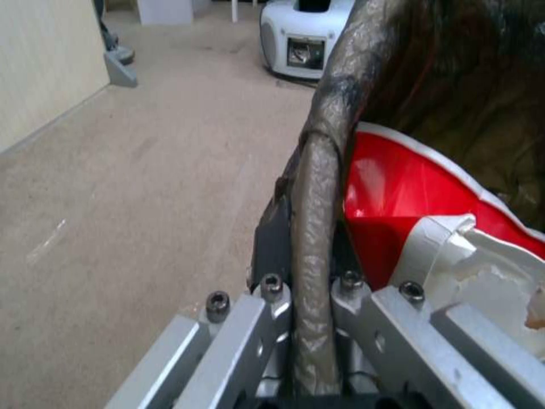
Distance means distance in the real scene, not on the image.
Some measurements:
The distance separating the spot at pixel 241,179 and the spot at pixel 210,86 is roughly 0.562 metres.
The distance separating the spot at pixel 151,138 and the spot at pixel 213,83 is roughly 0.415 metres.
The distance separating the spot at pixel 282,107 and the spot at pixel 256,65 is roughly 0.382 metres.
